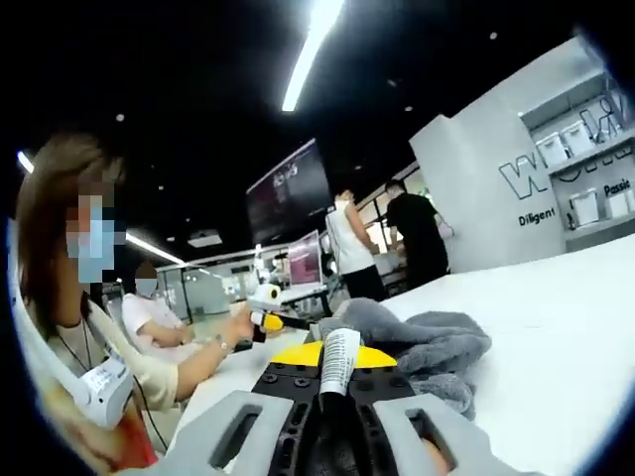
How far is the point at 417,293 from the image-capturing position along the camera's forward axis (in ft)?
2.900

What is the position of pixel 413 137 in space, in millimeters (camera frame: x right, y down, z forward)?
(1293, -1695, 2719)

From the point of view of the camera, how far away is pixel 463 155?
2127 millimetres

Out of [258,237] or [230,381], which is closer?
[230,381]

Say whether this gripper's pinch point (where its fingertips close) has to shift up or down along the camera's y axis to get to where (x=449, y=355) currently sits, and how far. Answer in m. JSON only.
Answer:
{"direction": "down", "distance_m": 0.070}

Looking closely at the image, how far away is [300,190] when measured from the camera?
3.044 feet

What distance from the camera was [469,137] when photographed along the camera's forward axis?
6.481 ft

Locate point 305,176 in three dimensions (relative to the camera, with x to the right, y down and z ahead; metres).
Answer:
(-0.106, -0.323, 0.904)

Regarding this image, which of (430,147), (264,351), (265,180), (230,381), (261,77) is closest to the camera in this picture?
(230,381)

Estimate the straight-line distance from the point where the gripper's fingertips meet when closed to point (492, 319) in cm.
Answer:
39.7

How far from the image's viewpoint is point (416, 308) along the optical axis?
633 mm

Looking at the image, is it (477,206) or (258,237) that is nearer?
(258,237)

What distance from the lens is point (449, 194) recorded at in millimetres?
2432

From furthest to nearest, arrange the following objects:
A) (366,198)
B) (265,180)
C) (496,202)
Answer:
(366,198) > (496,202) > (265,180)

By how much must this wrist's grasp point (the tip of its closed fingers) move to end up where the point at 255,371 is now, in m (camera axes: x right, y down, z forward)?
(-0.180, 0.230, 0.277)

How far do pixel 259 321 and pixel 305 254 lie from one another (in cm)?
61.1

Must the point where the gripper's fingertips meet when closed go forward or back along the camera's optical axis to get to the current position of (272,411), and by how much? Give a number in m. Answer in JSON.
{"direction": "back", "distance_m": 0.072}

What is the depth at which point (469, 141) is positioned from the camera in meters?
1.998

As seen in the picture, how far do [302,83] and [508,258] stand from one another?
2.890 metres

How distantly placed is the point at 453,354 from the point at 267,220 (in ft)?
3.466

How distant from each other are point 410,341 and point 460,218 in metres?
2.736

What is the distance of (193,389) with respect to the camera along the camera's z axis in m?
0.320

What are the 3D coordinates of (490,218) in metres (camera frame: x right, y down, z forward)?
(1.981, -0.358, 2.003)

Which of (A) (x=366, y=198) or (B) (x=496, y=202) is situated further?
(A) (x=366, y=198)

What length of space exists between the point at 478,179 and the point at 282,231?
8.067ft

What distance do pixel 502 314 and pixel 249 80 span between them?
2.425 metres

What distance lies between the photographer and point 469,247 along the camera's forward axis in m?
2.289
